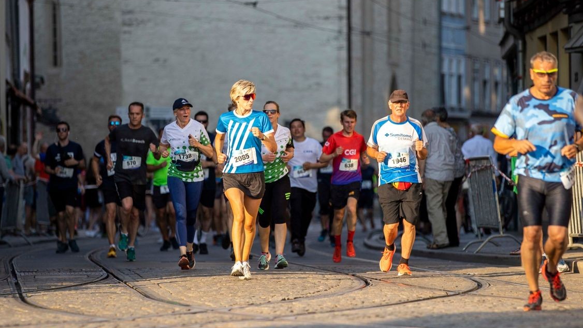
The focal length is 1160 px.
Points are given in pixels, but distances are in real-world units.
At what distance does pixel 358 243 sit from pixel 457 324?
12518 millimetres

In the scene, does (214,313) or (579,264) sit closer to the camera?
(214,313)

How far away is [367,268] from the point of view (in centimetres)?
1268

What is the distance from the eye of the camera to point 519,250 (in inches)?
563

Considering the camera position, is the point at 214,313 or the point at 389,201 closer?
the point at 214,313

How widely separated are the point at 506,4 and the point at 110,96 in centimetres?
2057

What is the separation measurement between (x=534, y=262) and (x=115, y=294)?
3488 mm

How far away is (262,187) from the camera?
1126cm

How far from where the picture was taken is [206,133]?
13.5m

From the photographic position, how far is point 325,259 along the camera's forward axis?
14976mm

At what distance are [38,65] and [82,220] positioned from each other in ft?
54.8

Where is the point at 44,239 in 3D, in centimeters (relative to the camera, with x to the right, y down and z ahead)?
(-465, 141, 2186)

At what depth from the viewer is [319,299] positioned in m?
9.04

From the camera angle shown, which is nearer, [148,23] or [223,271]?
[223,271]

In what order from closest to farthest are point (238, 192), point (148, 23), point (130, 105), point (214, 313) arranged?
point (214, 313) < point (238, 192) < point (130, 105) < point (148, 23)

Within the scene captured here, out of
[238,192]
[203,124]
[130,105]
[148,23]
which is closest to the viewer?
[238,192]

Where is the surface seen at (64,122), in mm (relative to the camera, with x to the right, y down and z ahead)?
(-3397, -620, 17356)

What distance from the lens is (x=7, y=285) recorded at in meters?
10.7

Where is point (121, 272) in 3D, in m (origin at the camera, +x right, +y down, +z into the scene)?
(-1.79, 1.14, 12.18)

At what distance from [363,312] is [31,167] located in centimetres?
1772

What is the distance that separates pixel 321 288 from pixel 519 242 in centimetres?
602

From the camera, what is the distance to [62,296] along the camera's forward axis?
9518mm

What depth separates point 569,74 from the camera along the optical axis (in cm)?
2010
